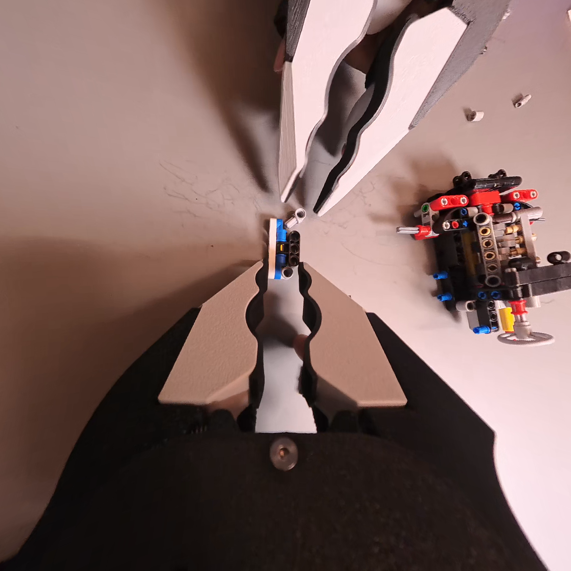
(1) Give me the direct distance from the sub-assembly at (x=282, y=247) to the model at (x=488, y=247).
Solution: 0.133 m.
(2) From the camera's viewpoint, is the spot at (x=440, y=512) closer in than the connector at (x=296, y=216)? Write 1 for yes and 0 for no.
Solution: 1
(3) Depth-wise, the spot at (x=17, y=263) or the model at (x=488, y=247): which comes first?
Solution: The spot at (x=17, y=263).
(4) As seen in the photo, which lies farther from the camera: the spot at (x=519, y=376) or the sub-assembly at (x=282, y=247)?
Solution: The spot at (x=519, y=376).
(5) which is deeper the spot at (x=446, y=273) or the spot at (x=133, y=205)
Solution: The spot at (x=446, y=273).
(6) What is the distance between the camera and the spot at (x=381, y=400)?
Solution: 0.064 m.
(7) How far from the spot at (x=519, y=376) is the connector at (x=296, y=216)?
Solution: 0.215 m.
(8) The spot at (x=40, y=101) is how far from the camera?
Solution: 0.138 m.
